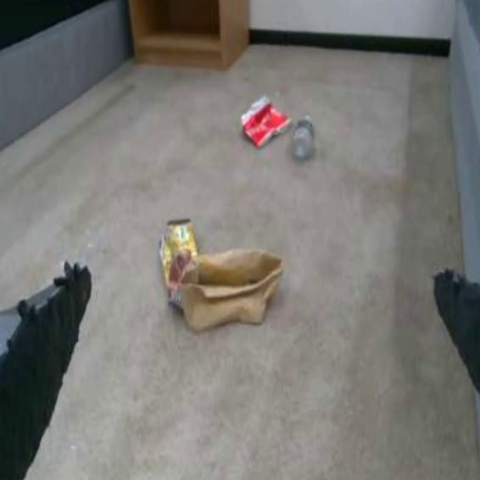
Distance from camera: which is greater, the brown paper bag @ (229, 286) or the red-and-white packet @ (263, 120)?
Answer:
the red-and-white packet
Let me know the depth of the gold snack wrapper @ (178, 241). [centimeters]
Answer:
83.7cm
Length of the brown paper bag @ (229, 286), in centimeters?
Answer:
16.8cm
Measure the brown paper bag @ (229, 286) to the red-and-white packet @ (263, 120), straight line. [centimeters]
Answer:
61.4cm
